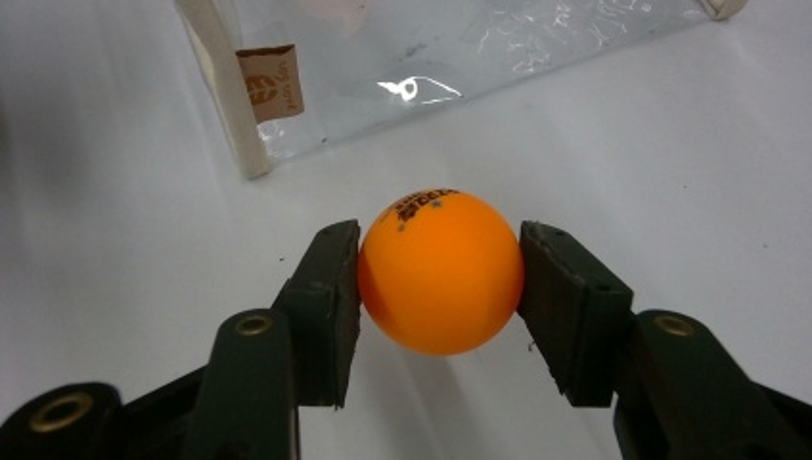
What would you say the width of the orange ball at (441, 267) is? Round it.
I'd put it at 3 cm.
